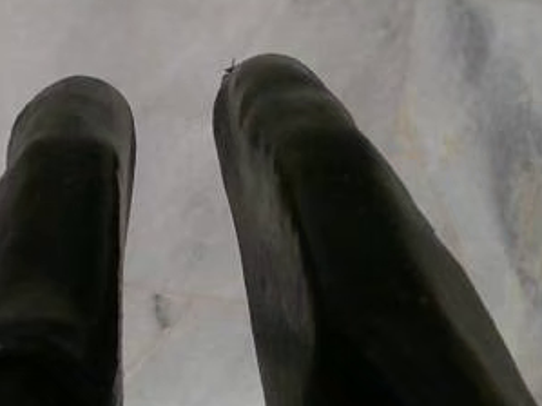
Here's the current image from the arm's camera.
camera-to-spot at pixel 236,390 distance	65 centimeters.
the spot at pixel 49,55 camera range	59 centimeters.
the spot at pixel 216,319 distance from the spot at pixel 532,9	40 centimeters.
